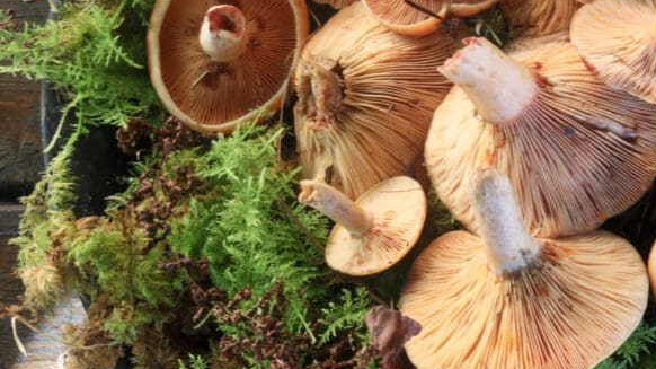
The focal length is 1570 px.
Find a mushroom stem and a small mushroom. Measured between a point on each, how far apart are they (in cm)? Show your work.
Mushroom stem: pixel (501, 223), depth ~ 50.4 cm
Small mushroom: pixel (517, 302), depth ~ 52.4 cm
Difference in the image plane ~ 3.0 cm
Depth difference = 52.4 - 50.4 = 2.0 cm
Straight-line distance = sqrt(difference in the image plane**2 + depth difference**2) = sqrt(3.0**2 + 2.0**2) = 3.6 cm
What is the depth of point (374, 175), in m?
0.574
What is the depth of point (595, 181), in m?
0.534
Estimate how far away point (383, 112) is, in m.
0.571
